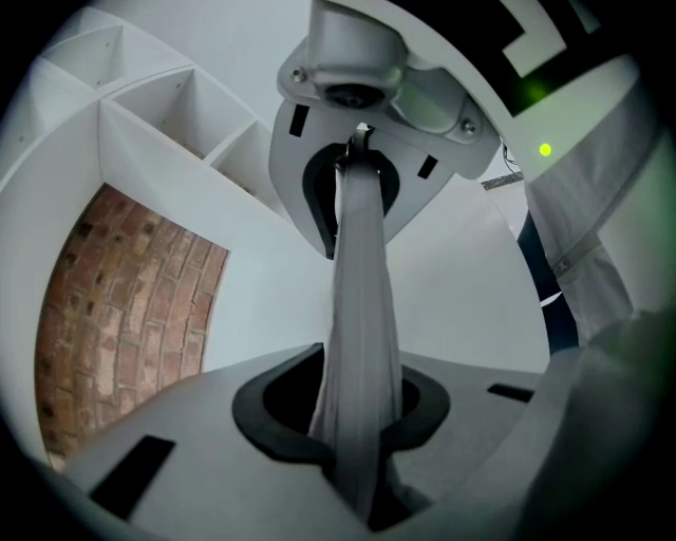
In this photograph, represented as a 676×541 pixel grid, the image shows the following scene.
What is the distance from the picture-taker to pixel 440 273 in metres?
0.17

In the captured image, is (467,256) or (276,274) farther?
(276,274)

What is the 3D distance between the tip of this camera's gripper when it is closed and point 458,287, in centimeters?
14.3

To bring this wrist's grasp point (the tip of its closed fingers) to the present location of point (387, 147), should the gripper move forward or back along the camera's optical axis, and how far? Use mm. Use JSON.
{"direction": "back", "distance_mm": 56}

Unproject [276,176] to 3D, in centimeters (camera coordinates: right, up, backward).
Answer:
(-3.1, 4.7, -7.2)

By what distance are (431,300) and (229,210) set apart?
0.38 metres

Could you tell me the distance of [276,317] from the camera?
28.2 cm

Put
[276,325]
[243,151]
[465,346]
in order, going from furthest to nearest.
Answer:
[243,151], [276,325], [465,346]

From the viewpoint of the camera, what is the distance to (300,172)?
0.222ft

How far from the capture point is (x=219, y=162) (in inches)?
10.02

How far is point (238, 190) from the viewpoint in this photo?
0.24m

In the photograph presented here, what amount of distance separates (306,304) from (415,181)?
9.57 inches

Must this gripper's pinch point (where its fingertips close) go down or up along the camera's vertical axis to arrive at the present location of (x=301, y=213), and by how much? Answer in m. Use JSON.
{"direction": "up", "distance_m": 0.085}

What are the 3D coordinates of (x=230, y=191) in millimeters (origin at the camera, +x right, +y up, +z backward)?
(-191, 139, -240)

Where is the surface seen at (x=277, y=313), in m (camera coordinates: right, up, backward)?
(-0.113, -0.084, -0.286)

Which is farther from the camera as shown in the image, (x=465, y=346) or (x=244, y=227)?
(x=244, y=227)

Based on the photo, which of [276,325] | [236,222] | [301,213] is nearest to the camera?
[301,213]

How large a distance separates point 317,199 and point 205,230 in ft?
1.36

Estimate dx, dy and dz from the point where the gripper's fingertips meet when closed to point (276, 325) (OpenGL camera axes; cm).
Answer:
(-12.0, -5.2, -16.4)

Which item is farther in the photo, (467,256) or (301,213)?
(467,256)

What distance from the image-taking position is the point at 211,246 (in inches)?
17.54

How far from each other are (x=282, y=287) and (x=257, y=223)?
0.15 m

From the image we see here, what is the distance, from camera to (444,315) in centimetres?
15.6

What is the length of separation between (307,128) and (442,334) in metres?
0.21

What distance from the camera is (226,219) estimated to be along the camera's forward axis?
30.1cm

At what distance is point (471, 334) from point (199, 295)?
23.93 inches

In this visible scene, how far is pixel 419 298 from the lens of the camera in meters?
0.18
